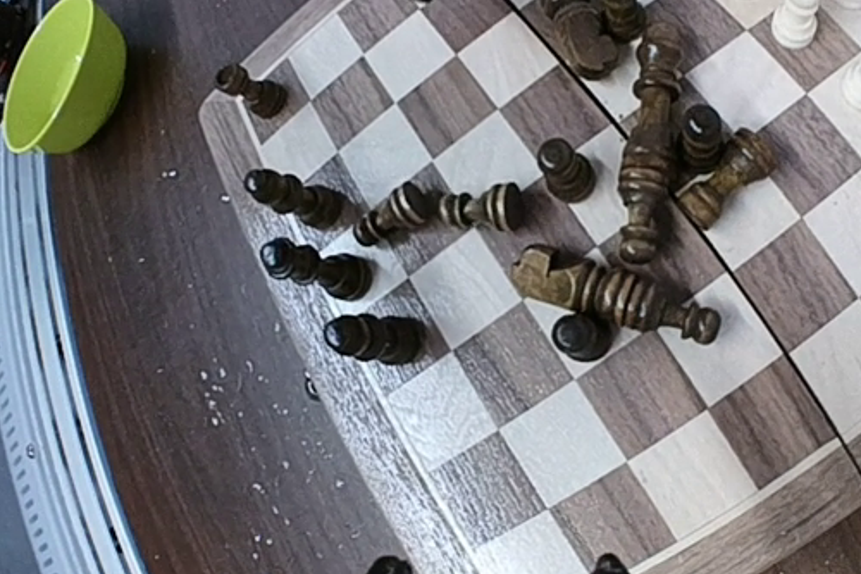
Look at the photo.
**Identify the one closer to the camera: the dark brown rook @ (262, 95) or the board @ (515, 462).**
The board

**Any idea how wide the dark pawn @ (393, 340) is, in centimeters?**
1.3 centimeters

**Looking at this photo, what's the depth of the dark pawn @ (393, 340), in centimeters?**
18.7 centimeters

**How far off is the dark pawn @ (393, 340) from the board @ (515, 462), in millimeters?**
56 millimeters

